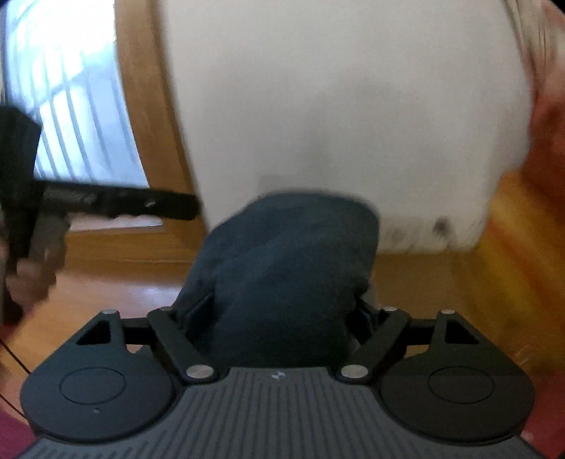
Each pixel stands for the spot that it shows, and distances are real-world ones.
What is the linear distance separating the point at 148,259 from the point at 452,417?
64.3 centimetres

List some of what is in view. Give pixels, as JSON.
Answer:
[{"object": "window", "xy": [71, 106]}]

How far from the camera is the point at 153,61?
32.4 centimetres

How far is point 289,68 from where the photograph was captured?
0.326m

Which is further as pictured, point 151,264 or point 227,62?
point 151,264

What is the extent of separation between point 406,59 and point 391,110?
87 mm

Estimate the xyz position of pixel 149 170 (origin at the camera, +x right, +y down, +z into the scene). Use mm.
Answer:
(-244, -115, 439)

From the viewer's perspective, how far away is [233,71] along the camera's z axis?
0.338m

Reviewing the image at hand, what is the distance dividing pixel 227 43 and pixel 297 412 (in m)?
0.426

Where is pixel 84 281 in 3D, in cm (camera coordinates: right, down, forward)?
(-51.9, 13.7, 53.7)

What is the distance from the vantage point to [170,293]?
0.480 meters

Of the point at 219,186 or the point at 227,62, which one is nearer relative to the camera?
the point at 227,62

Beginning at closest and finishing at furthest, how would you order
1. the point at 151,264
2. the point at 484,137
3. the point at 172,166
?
the point at 484,137, the point at 172,166, the point at 151,264

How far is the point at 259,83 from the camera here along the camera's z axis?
347 mm

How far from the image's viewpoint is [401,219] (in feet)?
1.357

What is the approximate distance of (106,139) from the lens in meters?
0.558

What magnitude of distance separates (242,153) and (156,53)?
0.237 m

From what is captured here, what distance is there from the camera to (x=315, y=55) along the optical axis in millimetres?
307
